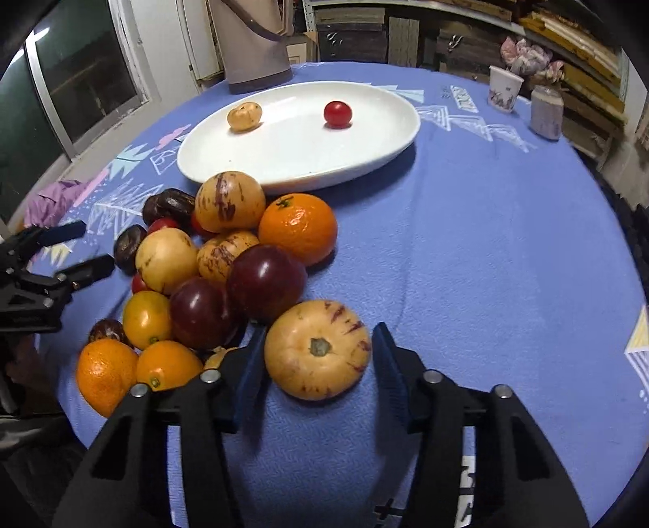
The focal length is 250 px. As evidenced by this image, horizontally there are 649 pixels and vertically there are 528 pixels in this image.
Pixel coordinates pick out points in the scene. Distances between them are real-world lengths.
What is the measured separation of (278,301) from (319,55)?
5.118ft

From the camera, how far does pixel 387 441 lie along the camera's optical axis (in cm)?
9.3

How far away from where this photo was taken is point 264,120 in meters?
0.285

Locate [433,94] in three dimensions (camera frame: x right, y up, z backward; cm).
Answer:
(20.5, 31.4, -33.9)

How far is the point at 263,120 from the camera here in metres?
0.286

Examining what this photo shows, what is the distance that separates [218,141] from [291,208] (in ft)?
0.679

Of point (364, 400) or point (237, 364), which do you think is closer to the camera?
point (237, 364)

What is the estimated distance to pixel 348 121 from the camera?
241 mm

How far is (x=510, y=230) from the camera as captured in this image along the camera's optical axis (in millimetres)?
154

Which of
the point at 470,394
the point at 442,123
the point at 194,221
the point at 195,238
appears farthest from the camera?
the point at 442,123

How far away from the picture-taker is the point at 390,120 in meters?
0.236

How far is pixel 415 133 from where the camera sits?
178mm

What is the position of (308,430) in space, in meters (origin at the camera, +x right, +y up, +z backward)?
(-0.006, -0.078, -0.101)

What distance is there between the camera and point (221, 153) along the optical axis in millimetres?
245

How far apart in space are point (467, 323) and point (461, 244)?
0.192ft

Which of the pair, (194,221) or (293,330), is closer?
(293,330)

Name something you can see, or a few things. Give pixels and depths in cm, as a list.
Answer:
- striped yellow fruit (318, 349): 9.8 cm

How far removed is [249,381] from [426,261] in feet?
0.402
